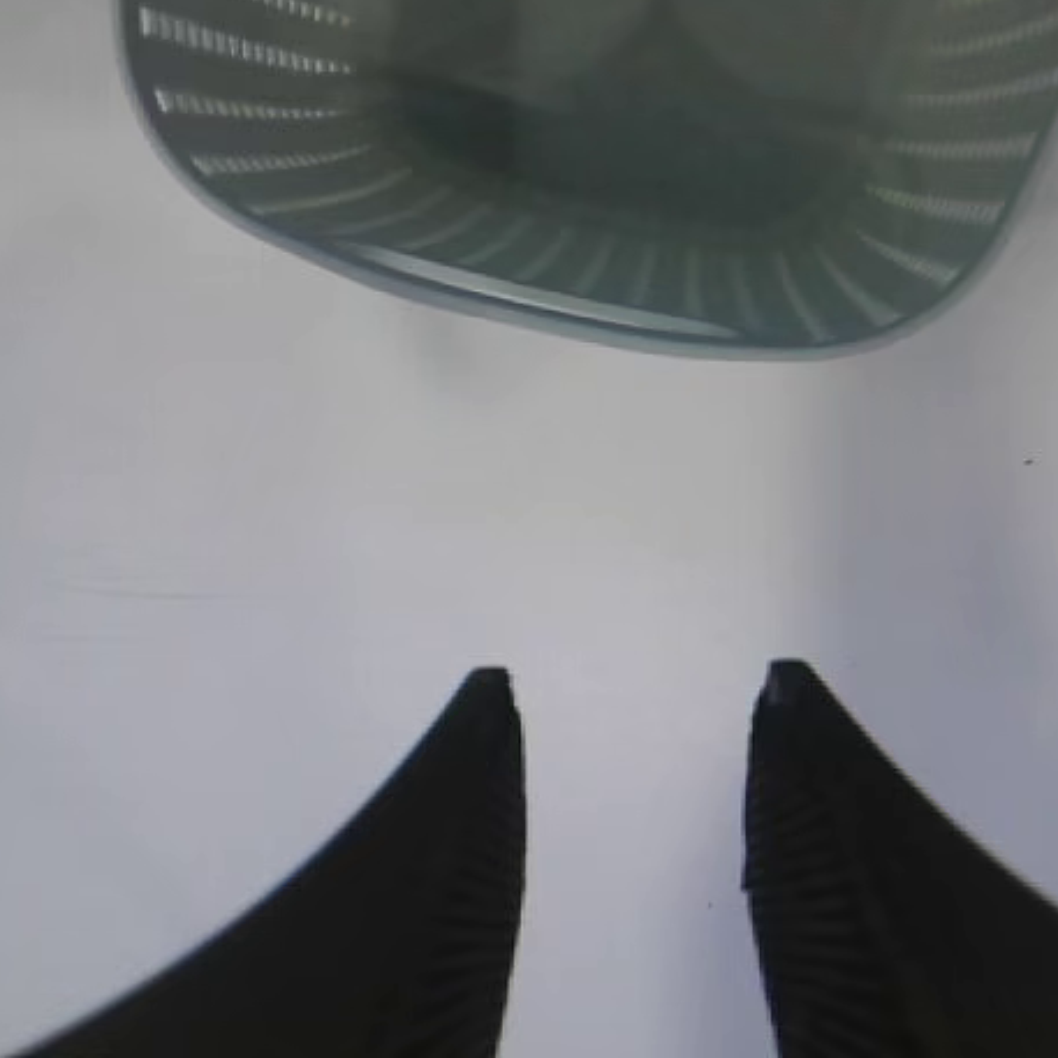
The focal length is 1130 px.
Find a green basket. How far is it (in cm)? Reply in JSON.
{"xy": [698, 149], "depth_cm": 26.6}
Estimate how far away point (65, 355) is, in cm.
28.3
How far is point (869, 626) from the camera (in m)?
0.286
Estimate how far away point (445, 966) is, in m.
0.078
